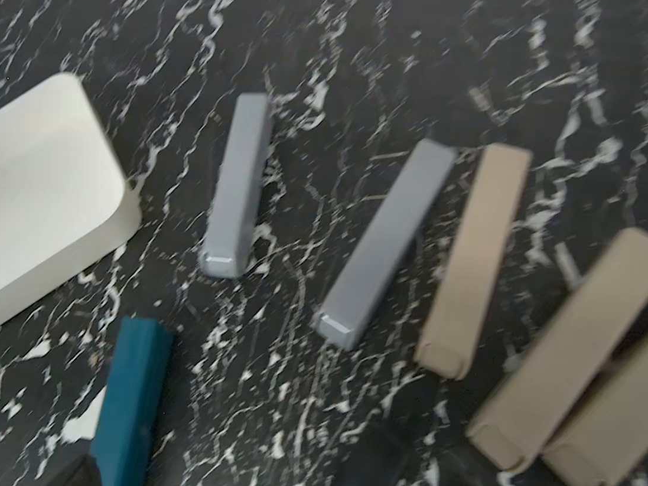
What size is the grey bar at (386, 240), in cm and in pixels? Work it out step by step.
True size ~ 14.5 cm
Opposite edges: (329, 341), (441, 144)
Size in the image = sqrt((441 - 329)**2 + (341 - 144)**2) = 227 px
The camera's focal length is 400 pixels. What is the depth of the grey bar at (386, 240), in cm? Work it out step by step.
Distance from the camera = focal length * true size / size in the image = 400 * 14.5 / 227 = 25.6 cm
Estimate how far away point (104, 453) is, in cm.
24.1
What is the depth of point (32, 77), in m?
0.473
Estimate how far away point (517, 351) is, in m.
0.243
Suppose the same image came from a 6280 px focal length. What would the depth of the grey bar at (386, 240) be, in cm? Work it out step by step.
Distance from the camera = focal length * true size / size in the image = 6280 * 14.5 / 227 = 401.1 cm
